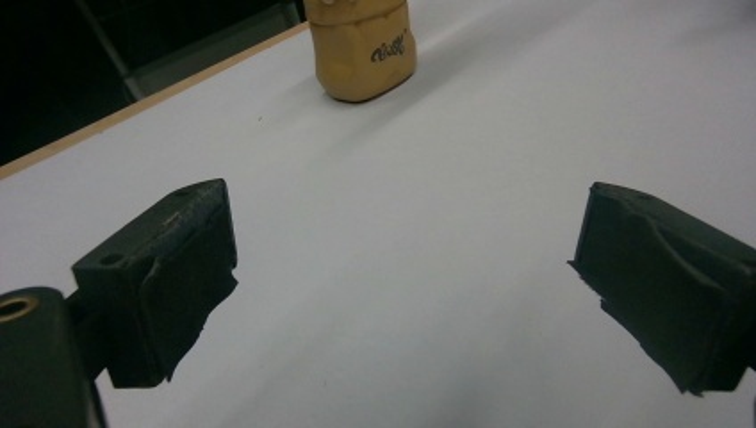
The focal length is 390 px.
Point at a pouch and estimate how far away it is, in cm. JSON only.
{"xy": [361, 45], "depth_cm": 27.9}
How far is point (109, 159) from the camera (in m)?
0.327
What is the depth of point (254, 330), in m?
0.171
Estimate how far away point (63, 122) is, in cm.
135.7
